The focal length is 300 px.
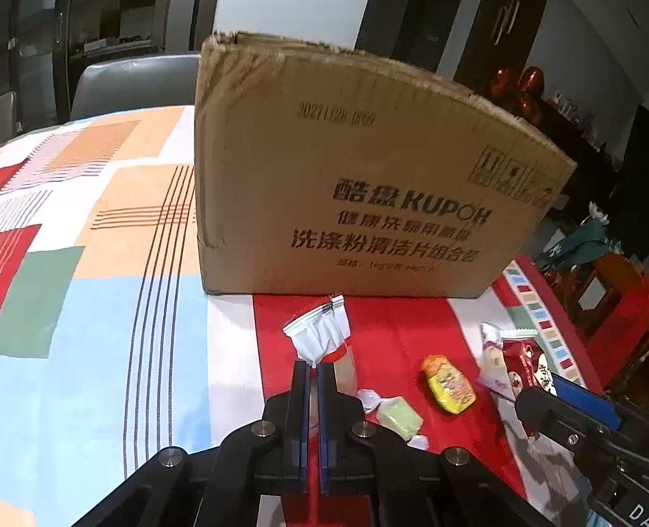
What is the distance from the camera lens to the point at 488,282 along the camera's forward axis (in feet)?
0.755

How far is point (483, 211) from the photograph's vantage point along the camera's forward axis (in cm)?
16.6

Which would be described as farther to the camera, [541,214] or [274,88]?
[541,214]

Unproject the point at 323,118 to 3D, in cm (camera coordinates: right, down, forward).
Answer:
(0.0, -6.0, 11.5)

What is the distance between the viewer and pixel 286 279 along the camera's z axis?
0.189 metres

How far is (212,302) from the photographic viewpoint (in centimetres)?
18.6

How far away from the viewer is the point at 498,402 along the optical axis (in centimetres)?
17.6

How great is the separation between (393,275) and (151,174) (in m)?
0.271

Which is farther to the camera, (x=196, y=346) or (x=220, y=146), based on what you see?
(x=196, y=346)

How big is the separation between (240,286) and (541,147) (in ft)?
0.677

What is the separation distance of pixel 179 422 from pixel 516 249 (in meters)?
0.255

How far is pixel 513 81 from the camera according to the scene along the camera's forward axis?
1.806 meters

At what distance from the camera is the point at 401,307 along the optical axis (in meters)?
0.221

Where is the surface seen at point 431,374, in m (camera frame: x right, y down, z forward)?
(0.066, 0.066, 0.166)

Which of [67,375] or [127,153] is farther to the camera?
[127,153]

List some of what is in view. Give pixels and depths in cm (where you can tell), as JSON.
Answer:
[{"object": "large cardboard box", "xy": [365, 183], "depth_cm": 14.2}, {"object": "table", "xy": [71, 304], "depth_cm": 15.3}, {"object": "yellow wrapped sweet", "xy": [448, 384], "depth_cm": 16.0}, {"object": "dark red snack packet", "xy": [524, 360], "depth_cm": 12.5}, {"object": "clear snack packet", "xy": [322, 336]}, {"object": "pale green wrapped sweet", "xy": [397, 417], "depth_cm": 14.6}]

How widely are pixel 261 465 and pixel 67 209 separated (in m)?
0.308

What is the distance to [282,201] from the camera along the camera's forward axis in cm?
14.4
